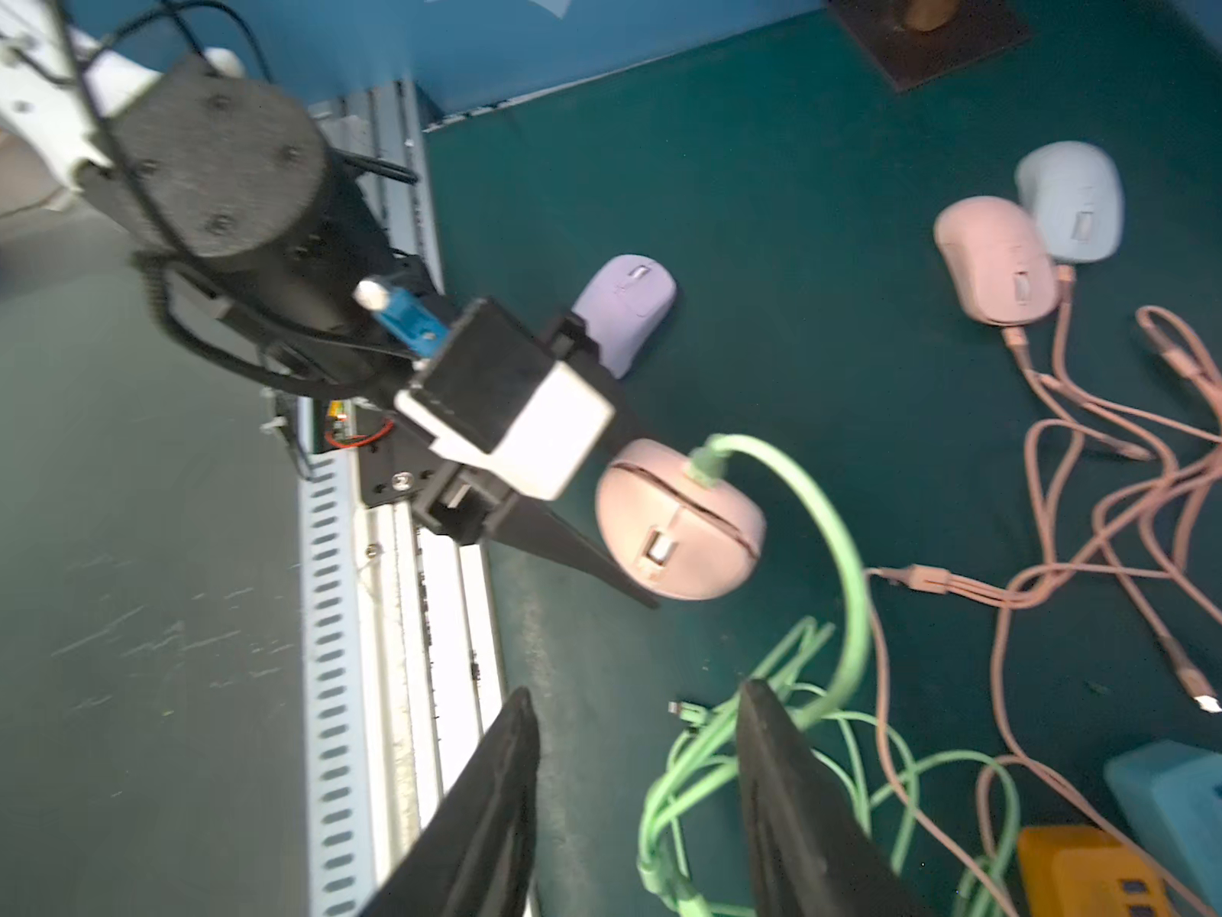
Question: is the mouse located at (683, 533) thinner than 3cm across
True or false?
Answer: False.

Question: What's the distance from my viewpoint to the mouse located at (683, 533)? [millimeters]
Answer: 184mm.

